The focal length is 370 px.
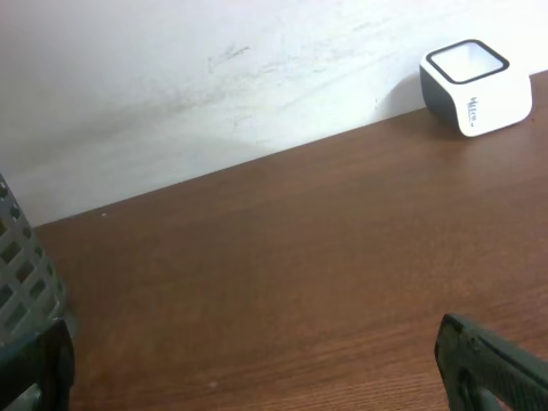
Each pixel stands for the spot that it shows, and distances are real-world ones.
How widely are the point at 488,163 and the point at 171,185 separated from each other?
1.593 ft

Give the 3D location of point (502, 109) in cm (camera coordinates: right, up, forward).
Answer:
(27.7, 11.7, 46.0)

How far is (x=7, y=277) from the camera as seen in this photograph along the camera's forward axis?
31.0 cm

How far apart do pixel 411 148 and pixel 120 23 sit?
17.90 inches

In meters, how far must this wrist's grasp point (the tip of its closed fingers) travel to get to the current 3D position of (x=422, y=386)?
0.20

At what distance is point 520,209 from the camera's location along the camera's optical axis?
0.35 meters

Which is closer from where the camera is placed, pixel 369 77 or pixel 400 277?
pixel 400 277

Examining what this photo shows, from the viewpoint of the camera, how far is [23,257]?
0.33 m

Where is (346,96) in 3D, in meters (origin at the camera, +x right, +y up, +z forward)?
(0.114, 0.173, 0.592)

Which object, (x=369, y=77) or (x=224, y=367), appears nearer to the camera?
(x=224, y=367)

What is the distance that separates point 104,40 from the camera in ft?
1.79

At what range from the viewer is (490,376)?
0.07m

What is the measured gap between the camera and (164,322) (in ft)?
1.20

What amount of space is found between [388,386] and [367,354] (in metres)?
0.03

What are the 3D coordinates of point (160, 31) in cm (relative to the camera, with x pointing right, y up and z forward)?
(-16.9, 25.8, 54.0)

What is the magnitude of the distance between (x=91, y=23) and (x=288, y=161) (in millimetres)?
358

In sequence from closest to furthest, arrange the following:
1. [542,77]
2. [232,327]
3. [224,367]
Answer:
[224,367], [232,327], [542,77]

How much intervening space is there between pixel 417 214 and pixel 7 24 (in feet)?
2.07

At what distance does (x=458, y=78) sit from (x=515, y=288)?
0.30m

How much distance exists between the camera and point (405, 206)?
0.41 m

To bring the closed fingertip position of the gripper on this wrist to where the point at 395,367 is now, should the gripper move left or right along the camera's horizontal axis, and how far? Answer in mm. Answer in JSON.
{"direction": "right", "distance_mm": 88}

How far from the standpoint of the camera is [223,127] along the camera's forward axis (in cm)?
61.8

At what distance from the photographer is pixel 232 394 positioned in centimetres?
27.6

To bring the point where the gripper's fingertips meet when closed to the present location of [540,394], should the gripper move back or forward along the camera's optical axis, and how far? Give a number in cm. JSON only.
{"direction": "back", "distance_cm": 3.1}

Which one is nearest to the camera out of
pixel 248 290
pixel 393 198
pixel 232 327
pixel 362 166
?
pixel 232 327

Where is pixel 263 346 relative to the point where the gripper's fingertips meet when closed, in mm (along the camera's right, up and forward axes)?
(-4, -82, 210)

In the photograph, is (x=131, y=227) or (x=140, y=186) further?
(x=140, y=186)
